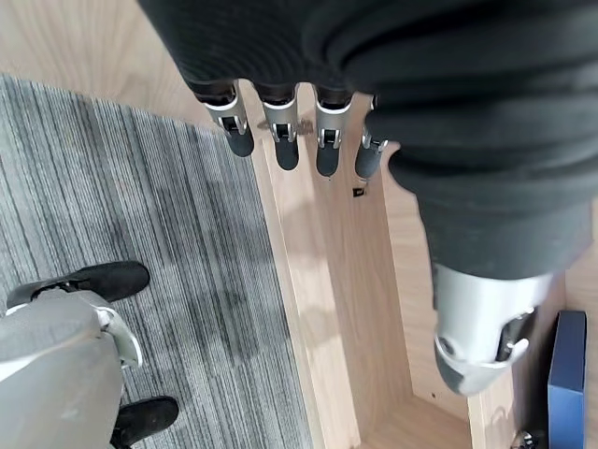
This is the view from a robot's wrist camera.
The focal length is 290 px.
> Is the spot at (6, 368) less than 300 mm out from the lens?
Yes.
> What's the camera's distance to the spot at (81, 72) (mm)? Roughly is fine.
~384 mm.
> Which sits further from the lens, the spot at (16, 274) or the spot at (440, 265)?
The spot at (16, 274).
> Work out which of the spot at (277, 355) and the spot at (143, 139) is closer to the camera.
The spot at (143, 139).
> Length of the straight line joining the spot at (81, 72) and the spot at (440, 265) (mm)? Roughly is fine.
~505 mm.
